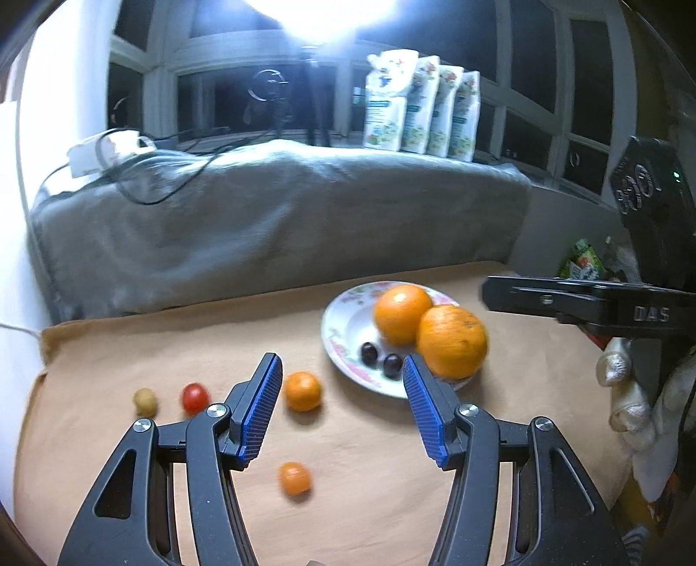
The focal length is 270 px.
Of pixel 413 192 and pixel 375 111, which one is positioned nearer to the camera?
pixel 413 192

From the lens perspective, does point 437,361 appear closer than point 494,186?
Yes

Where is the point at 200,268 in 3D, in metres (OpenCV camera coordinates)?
(-0.164, -0.024, 0.276)

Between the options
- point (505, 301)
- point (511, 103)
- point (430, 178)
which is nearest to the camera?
point (505, 301)

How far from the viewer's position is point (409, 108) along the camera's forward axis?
0.439 meters

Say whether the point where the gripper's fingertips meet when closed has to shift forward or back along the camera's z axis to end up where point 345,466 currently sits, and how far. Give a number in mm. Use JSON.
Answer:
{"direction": "forward", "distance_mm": 53}

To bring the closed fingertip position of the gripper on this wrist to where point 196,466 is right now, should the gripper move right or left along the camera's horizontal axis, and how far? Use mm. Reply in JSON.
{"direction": "left", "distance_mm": 38}

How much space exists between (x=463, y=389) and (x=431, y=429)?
0.209m

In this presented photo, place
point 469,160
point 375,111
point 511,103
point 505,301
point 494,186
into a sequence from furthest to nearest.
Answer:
1. point 511,103
2. point 469,160
3. point 375,111
4. point 494,186
5. point 505,301

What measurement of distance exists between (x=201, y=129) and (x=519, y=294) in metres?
1.116

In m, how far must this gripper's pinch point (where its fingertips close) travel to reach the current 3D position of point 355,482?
0.125

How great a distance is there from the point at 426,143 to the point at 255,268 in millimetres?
425

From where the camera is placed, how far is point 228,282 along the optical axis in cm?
30.0

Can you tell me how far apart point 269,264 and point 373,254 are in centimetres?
14.2

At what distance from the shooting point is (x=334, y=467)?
0.601ft

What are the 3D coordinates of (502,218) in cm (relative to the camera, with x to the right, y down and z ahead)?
(28.8, -12.9, 41.0)

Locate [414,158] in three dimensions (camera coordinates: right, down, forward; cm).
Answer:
(9.5, -17.4, 31.8)

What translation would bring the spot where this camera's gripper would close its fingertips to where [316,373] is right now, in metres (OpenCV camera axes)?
(-0.026, 0.051, 0.133)

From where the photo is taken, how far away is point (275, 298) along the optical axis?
1.104 ft

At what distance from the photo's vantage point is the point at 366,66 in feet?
2.570

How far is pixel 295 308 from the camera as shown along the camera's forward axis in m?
0.337

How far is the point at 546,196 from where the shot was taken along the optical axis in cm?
42.3

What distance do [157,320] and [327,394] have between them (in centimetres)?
24.0

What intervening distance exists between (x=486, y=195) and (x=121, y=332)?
1.909 ft

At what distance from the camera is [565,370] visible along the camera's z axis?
254mm

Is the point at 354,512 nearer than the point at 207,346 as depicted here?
Yes

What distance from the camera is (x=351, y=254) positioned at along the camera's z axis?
350 mm
